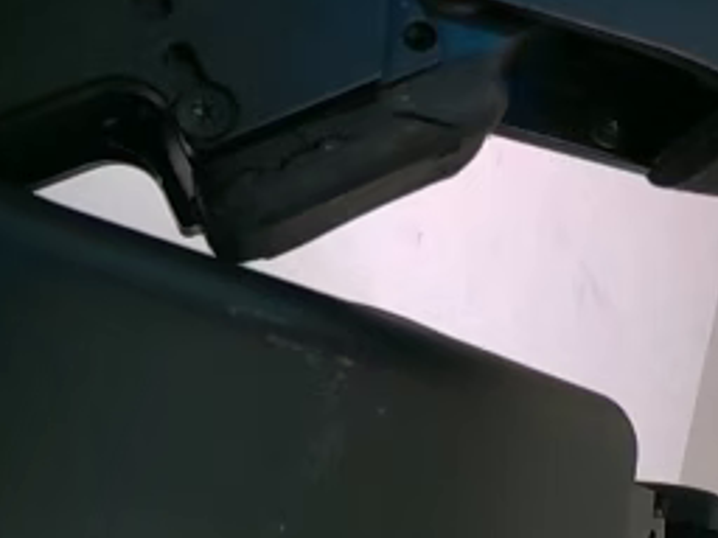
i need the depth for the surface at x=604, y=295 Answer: 551 mm
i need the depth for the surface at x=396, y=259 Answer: 386 mm
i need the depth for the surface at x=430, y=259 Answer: 404 mm
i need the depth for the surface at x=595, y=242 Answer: 531 mm
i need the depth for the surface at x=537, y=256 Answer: 477 mm
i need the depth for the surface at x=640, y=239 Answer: 590 mm
